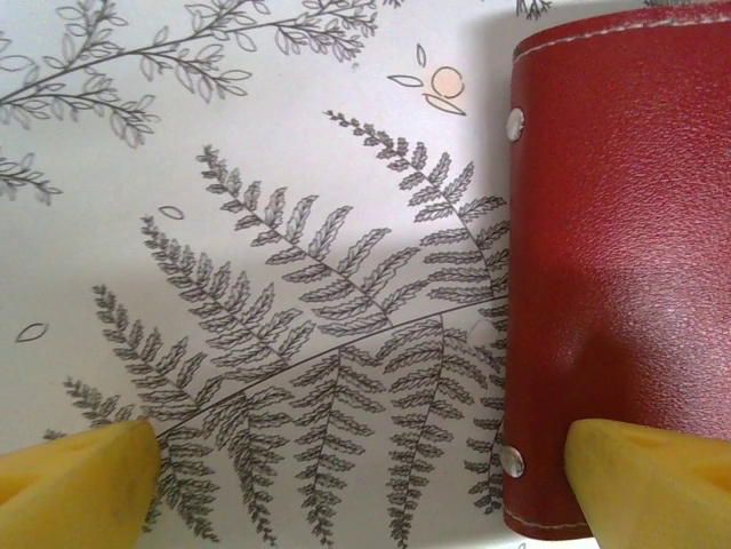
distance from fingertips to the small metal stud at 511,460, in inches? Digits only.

1.2

